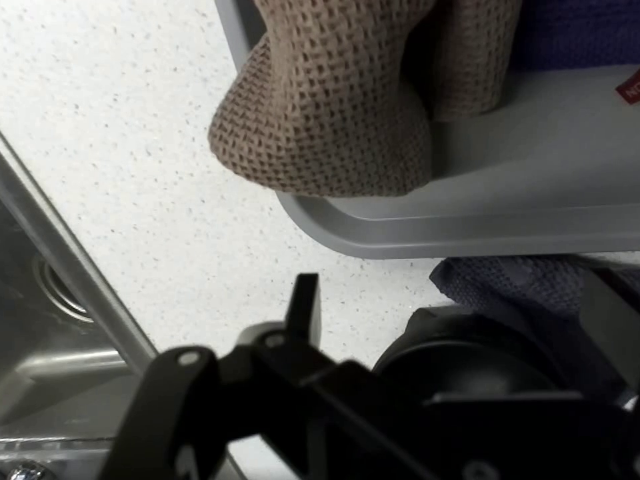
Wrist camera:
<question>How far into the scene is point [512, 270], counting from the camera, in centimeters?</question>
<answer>27.8</answer>
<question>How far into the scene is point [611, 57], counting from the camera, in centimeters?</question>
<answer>21.2</answer>
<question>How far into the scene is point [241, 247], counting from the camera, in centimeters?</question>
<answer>35.6</answer>
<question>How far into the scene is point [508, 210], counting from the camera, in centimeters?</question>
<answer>27.5</answer>
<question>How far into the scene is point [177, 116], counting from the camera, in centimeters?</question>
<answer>31.2</answer>
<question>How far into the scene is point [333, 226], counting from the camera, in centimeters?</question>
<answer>30.8</answer>
